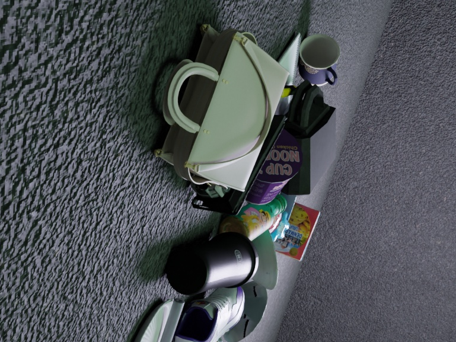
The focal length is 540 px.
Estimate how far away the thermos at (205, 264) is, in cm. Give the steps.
Edges: (164, 272), (256, 254)
Actual span parallel to the image plane ≈ 16.2 cm
Span in pixels = √((256 − 164)² + (272 − 254)²) = 94 px
Depth = focal length × actual span / span in pixels = 540 × 16.2 / 94 = 93.1 cm
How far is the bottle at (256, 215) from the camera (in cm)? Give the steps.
Edges: (218, 232), (286, 203)
Actual span parallel to the image plane ≈ 15.6 cm
Span in pixels = √((286 − 218)² + (232 − 203)²) = 74 px
Depth = focal length × actual span / span in pixels = 540 × 15.6 / 74 = 113.8 cm
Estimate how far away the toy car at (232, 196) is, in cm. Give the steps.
Edges: (191, 204), (283, 128)
Actual span parallel to the image plane ≈ 18.2 cm
Span in pixels = √((283 − 191)² + (204 − 128)²) = 119 px
Depth = focal length × actual span / span in pixels = 540 × 18.2 / 119 = 82.6 cm
